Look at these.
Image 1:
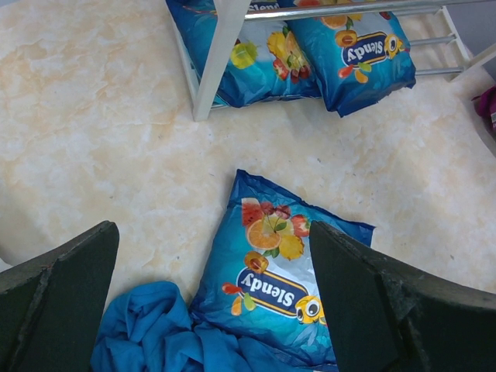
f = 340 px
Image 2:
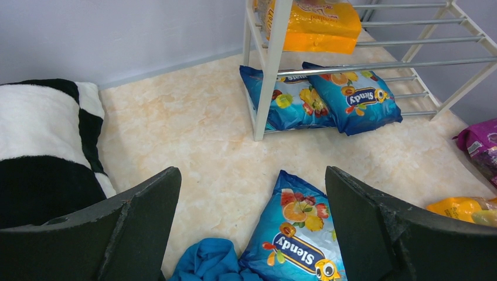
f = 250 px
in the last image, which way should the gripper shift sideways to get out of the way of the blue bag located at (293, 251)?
left
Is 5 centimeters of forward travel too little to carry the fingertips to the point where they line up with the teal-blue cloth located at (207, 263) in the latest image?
no
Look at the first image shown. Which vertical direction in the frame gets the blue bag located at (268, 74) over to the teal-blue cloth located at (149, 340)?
down
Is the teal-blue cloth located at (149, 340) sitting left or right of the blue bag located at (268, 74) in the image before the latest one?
left
